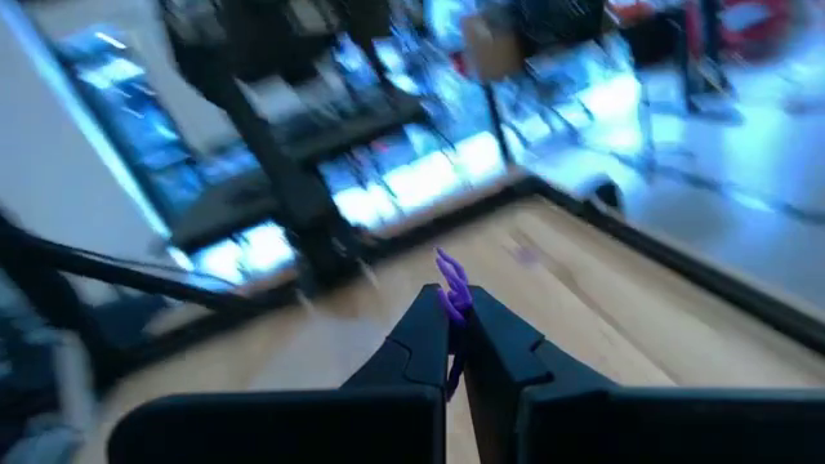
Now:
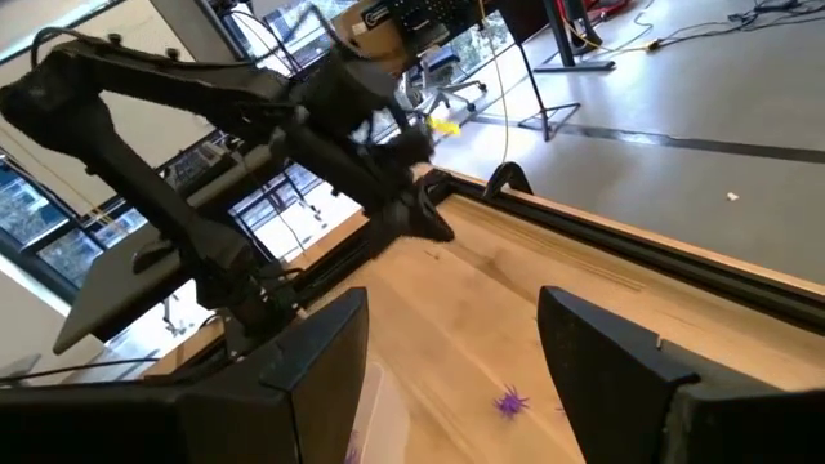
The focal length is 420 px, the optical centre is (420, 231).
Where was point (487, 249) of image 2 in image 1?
[568, 259]
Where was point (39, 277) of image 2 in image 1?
[149, 191]
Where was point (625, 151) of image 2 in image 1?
[734, 210]
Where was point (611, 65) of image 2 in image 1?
[739, 117]
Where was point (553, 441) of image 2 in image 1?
hidden
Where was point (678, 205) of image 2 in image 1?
[782, 281]
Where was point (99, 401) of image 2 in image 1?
on the gripper
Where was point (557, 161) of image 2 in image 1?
[652, 204]
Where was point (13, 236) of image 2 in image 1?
[140, 157]
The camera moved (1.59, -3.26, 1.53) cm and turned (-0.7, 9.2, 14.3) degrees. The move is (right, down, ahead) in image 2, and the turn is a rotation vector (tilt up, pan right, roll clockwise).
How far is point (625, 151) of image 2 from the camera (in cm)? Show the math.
Match in image 1: (734, 210)
Lens distortion: small
With the camera's turn undone = (734, 210) rotated by (0.7, -9.2, -14.3) degrees = (627, 145)
Parallax in y = 145 - 151 = -6 px, too small to triangulate
Depth ≈ 203.9 cm
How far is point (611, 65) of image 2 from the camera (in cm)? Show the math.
Match in image 1: (739, 117)
Lens distortion: small
With the camera's turn undone = (739, 117) rotated by (0.7, -9.2, -14.3) degrees = (611, 62)
Parallax in y = 62 - 65 = -3 px, too small to triangulate
Depth ≈ 281.6 cm
